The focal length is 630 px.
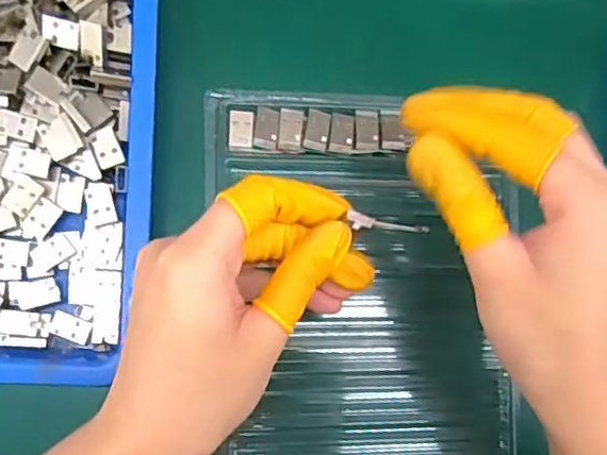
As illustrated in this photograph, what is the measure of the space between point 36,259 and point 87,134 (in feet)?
0.21

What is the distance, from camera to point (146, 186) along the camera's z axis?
31.1 centimetres

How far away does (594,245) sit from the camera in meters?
0.21

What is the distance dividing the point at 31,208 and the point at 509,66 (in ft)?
0.84

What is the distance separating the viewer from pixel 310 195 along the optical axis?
0.824ft

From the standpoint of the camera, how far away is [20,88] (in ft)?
1.05

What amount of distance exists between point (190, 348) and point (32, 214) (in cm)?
13.9

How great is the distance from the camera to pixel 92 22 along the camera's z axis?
0.32m

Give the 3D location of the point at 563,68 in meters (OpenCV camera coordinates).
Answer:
(0.143, -0.083, 0.357)

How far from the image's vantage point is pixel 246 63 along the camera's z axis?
0.35 meters

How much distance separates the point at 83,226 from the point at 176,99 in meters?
0.08

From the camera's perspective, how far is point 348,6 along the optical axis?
35.6 centimetres

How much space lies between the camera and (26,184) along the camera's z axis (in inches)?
12.56

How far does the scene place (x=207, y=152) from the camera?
0.34 meters

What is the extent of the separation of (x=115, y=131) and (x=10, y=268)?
0.08 meters

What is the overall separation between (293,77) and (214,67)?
4.0 centimetres

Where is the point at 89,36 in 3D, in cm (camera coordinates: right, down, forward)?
(-9.6, -8.3, 32.1)

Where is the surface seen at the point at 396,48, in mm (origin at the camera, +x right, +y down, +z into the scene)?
(51, -90, 354)
